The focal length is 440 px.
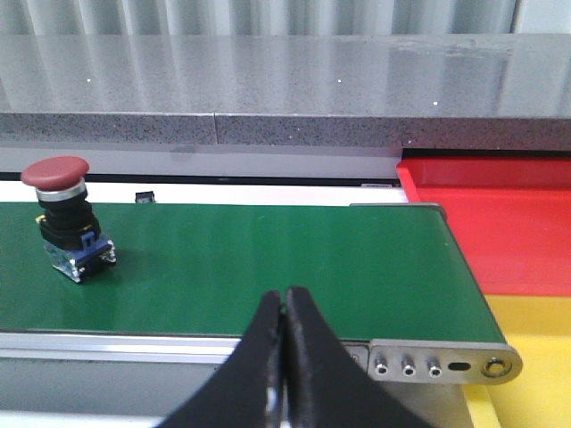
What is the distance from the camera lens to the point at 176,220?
0.357m

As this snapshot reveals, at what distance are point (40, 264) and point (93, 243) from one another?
5.1cm

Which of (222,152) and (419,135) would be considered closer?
(419,135)

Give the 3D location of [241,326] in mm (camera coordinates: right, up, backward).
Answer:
(-24, -71, -254)

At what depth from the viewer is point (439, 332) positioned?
0.246m

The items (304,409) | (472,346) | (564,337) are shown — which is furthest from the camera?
(564,337)

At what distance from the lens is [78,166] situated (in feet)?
0.891

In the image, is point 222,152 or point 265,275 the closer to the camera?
point 265,275

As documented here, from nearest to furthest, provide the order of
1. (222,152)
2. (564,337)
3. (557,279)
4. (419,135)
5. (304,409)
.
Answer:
(304,409)
(564,337)
(557,279)
(419,135)
(222,152)

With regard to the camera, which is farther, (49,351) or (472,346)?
(49,351)

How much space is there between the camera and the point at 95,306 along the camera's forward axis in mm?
272

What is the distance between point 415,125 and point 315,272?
0.890 feet

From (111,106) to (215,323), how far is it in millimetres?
383

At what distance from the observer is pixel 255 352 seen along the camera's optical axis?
8.2 cm

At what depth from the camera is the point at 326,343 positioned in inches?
3.32

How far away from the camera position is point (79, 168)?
0.270 m

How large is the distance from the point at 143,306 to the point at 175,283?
1.01 inches

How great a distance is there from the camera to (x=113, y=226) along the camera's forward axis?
0.351 m

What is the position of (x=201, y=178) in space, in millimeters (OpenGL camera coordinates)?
(-107, 33, -579)

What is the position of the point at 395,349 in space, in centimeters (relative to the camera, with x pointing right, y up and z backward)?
(6.1, -7.9, -23.9)

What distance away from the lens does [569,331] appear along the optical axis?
0.326 m

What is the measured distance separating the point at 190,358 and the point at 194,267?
0.219ft

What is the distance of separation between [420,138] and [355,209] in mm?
185
